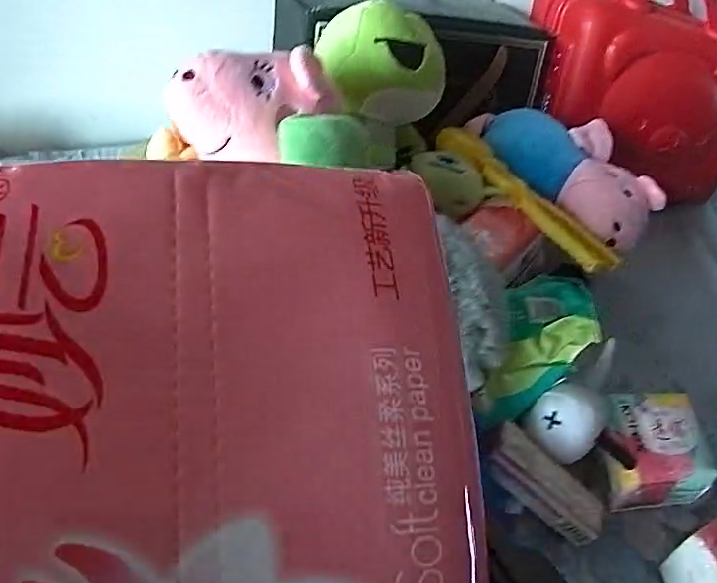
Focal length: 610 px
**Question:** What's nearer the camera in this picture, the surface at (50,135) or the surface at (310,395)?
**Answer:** The surface at (310,395)

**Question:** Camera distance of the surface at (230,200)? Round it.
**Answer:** Roughly 10 centimeters

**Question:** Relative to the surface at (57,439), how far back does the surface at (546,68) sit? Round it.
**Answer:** Roughly 54 centimeters

